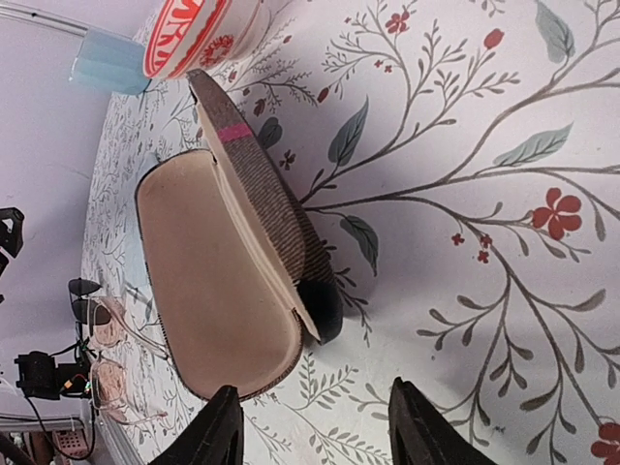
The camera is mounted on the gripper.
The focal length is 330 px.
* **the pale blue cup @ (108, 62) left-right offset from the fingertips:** 10 inches to the left
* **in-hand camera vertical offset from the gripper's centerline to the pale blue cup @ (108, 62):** 6 inches up
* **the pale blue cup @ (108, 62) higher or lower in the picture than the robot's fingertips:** higher
